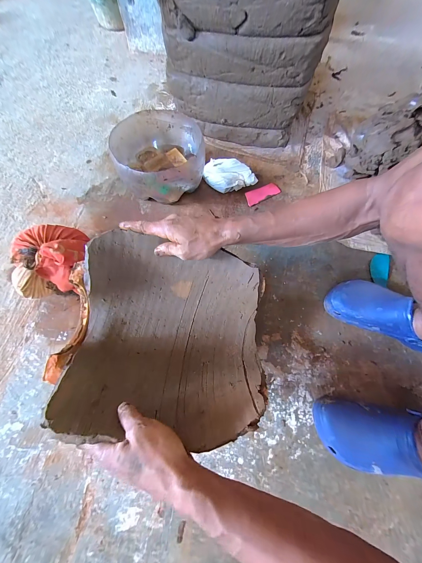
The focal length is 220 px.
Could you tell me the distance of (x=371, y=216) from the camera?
1.092 feet

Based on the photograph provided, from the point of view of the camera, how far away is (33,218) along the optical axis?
60.5 centimetres

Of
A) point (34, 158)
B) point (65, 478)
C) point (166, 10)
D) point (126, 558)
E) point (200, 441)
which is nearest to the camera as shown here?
point (200, 441)

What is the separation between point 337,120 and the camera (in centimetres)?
76.0

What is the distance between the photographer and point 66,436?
254 mm

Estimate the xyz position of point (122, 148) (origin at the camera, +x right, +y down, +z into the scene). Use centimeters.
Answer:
(-25.9, -39.0, 64.1)

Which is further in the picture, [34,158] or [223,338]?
[34,158]

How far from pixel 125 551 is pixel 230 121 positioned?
1.00 m

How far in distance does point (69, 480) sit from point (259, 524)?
38.2 cm

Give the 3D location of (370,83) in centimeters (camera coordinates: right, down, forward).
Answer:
(61.9, -77.1, 84.8)

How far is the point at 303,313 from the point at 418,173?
0.38 meters

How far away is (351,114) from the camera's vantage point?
2.556ft

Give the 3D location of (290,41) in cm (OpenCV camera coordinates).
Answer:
(17.3, -52.3, 47.6)

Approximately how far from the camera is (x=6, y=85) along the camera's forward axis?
2.811 feet

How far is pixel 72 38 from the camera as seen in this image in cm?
100.8

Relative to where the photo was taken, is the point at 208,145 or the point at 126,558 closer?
the point at 126,558

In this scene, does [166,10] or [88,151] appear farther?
[88,151]

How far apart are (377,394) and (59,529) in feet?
2.10

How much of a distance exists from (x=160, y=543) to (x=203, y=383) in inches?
11.36

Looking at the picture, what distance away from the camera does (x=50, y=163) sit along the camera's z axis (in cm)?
69.2

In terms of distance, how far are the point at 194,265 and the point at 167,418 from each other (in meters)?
0.24

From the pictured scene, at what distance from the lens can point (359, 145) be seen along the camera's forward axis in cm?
66.2

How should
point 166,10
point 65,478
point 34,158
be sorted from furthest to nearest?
point 34,158
point 166,10
point 65,478
